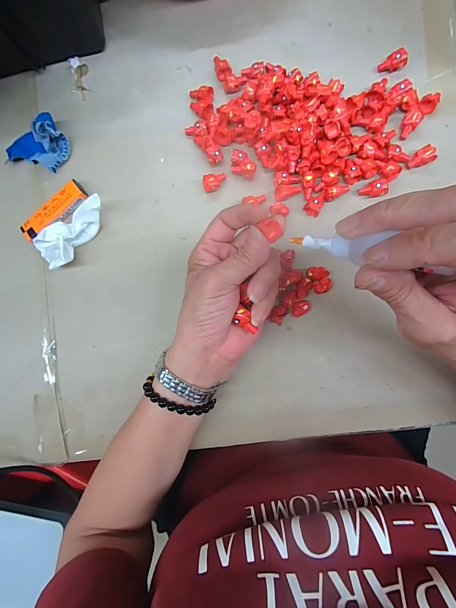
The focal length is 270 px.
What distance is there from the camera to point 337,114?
276mm

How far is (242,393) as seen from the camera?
28.8 cm

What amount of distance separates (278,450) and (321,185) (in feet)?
0.910

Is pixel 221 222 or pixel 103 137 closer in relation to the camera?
pixel 221 222

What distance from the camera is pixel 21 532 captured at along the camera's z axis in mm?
671

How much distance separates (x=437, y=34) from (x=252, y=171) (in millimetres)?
252

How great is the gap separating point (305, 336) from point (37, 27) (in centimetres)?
42.9

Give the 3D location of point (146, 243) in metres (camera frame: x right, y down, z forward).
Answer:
(-0.089, -0.066, 0.299)

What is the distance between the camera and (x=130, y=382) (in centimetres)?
29.5

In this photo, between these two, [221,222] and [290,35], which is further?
[290,35]

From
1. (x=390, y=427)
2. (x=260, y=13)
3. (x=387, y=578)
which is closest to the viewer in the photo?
(x=387, y=578)

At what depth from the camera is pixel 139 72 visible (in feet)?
1.047

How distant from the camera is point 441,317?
5.75 inches

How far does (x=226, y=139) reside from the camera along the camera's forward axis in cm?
29.6

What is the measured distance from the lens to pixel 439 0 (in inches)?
11.67

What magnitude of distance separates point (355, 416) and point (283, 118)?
0.319 m

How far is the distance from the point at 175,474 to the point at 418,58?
19.72 inches

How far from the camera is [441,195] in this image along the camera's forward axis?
125 millimetres

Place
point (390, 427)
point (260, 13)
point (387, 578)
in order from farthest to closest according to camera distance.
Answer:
point (260, 13)
point (390, 427)
point (387, 578)

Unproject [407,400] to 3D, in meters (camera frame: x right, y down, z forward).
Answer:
(0.180, 0.097, 0.275)

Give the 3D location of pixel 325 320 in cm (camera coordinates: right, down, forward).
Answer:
(10.1, 1.7, 28.4)

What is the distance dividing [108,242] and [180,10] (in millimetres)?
281
